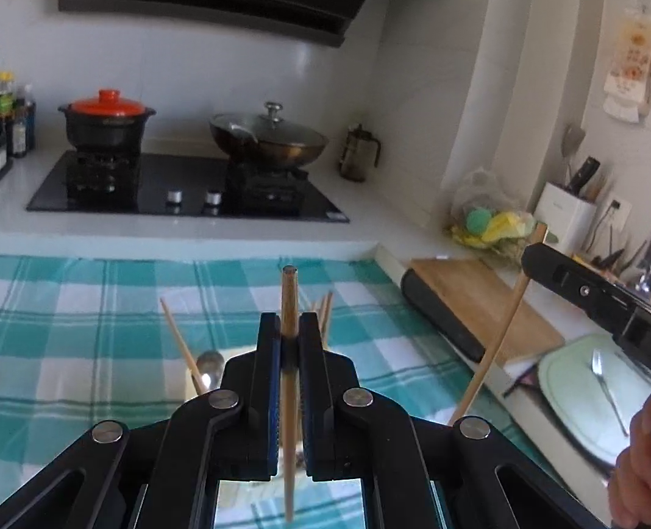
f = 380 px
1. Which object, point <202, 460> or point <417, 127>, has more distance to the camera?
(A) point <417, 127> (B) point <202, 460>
(A) point <417, 127>
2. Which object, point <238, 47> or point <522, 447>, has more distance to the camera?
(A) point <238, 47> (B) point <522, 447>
(A) point <238, 47>
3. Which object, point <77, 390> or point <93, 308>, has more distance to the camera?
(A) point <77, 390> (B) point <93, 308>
(B) point <93, 308>
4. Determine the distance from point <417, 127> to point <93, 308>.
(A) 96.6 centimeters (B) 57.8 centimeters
(A) 96.6 centimeters
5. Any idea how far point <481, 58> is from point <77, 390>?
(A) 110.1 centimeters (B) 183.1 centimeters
(A) 110.1 centimeters
